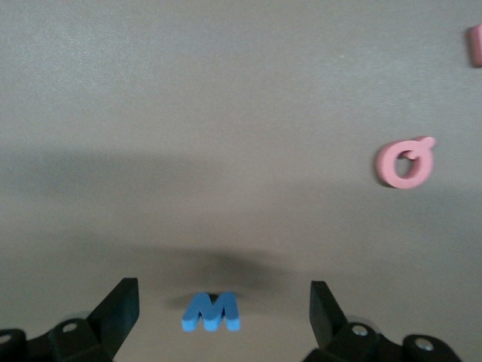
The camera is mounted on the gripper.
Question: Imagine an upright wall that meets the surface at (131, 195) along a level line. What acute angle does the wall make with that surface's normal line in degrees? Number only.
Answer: 0

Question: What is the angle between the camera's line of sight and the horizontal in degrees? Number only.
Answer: 79

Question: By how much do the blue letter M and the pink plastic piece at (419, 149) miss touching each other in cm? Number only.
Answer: 12.8

